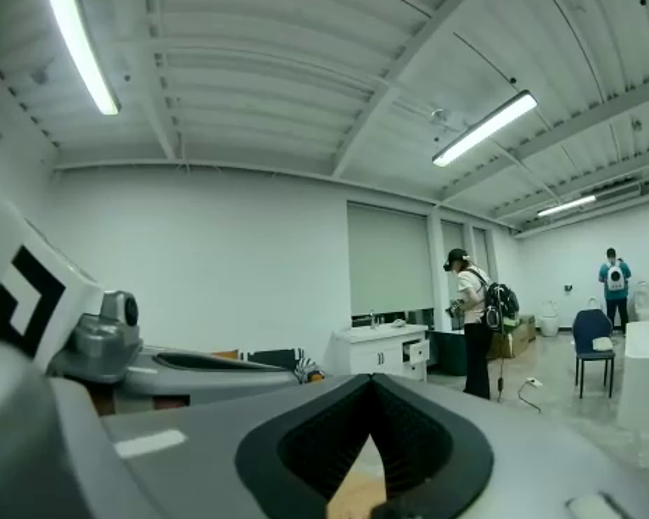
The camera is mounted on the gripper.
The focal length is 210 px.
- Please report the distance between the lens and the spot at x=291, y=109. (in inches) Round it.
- 70in
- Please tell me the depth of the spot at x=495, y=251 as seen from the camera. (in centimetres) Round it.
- 335cm
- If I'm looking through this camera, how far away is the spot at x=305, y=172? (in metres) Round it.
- 2.44m
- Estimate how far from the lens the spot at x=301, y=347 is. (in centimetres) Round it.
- 223cm
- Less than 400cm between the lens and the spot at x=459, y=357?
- yes
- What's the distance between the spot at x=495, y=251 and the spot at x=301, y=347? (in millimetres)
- 4025mm
